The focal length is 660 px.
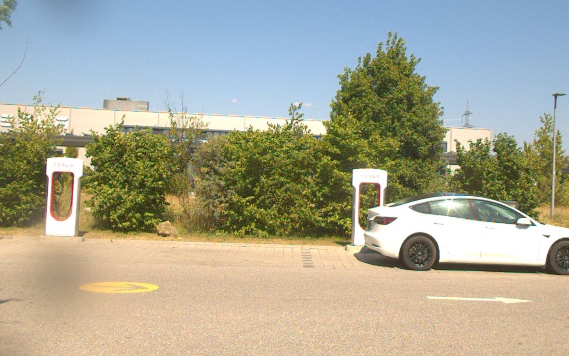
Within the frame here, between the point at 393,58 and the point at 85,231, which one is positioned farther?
the point at 393,58

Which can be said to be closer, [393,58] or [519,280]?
[519,280]

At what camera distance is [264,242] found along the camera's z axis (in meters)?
15.4

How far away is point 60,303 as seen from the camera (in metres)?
7.68

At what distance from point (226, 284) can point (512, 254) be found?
6.22 m

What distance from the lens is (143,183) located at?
17929 millimetres

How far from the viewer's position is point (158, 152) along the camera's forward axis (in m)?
18.0

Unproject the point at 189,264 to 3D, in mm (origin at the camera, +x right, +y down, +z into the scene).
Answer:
(-1723, 1495, 12106)

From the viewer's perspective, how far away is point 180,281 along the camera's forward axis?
31.8ft

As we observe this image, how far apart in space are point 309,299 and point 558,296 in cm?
369

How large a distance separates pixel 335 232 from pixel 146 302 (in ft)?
36.5

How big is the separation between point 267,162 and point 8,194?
673 cm

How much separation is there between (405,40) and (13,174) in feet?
39.6

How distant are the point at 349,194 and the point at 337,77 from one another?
5.33m

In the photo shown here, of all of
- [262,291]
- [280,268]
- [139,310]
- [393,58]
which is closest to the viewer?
[139,310]

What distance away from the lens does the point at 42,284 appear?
9.13 m

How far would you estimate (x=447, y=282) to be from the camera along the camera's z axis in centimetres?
1065

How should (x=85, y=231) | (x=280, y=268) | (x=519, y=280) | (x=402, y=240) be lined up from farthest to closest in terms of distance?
(x=85, y=231)
(x=402, y=240)
(x=280, y=268)
(x=519, y=280)

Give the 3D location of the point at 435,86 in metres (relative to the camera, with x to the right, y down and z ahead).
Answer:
(4.87, -2.82, 21.16)

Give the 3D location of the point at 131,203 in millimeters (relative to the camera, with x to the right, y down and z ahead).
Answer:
(-3941, 632, 17307)

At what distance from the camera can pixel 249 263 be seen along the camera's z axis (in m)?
12.8

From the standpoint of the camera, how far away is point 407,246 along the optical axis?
41.9 feet

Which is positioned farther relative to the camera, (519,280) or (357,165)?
(357,165)
